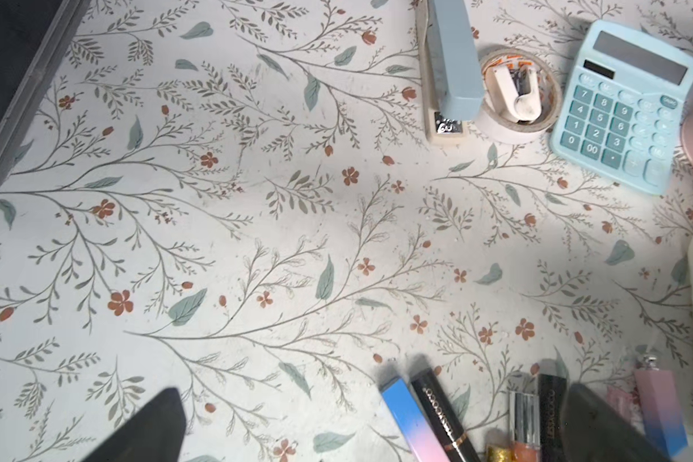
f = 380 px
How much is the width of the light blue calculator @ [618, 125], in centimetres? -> 12.1
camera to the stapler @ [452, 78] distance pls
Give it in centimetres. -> 32.4
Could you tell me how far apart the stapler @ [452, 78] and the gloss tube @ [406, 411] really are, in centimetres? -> 24.7
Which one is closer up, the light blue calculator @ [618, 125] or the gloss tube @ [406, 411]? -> gloss tube
